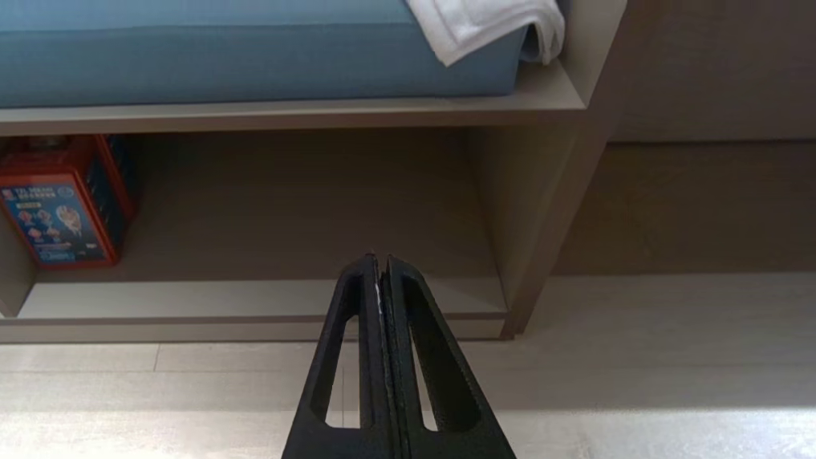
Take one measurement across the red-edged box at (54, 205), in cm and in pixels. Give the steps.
Physical span ≈ 15.9 cm
Opposite edges: (12, 222), (111, 183)
Apparent span = sqrt((111 - 12)^2 + (222 - 183)^2) = 106 px
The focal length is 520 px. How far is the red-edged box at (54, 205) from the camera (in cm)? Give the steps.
Depth = focal length * physical span / apparent span = 520 * 15.9 / 106 = 78.0 cm
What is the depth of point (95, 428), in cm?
77.9
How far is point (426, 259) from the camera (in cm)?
87.3
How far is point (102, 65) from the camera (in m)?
0.529
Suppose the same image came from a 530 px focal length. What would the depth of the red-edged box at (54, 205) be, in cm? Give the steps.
Depth = focal length * physical span / apparent span = 530 * 15.9 / 106 = 79.5 cm
